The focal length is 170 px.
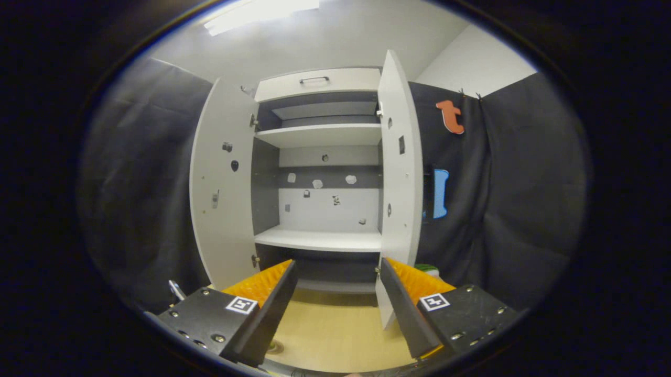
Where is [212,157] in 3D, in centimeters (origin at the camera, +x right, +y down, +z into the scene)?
(-32.5, -10.3, 34.4)

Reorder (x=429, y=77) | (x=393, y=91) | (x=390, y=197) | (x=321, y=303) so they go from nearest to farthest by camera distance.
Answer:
(x=393, y=91)
(x=390, y=197)
(x=321, y=303)
(x=429, y=77)

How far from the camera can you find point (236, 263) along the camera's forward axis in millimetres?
431

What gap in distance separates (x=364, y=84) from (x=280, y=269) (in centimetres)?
65.8

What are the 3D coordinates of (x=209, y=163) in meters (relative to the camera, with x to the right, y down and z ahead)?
(-0.325, -0.084, 0.336)

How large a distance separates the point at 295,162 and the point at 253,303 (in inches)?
32.14

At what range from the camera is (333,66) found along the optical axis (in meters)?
0.505

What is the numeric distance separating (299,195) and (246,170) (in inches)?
14.38

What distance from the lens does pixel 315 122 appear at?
0.795m

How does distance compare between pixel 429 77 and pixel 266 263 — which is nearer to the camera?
pixel 266 263

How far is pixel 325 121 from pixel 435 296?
87.6cm

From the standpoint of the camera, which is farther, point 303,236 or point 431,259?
point 431,259

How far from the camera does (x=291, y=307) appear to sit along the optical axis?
1.650 feet

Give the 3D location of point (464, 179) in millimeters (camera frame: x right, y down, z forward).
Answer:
(797, -89, 823)

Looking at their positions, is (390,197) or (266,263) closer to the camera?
(390,197)

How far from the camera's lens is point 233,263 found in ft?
1.367

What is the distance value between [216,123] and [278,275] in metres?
0.457

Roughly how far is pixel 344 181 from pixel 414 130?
582mm

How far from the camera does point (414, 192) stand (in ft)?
0.833

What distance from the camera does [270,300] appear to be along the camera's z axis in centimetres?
7.8

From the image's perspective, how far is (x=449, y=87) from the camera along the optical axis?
115.9 centimetres

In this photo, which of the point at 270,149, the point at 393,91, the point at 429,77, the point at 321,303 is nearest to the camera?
the point at 393,91

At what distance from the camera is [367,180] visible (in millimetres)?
808
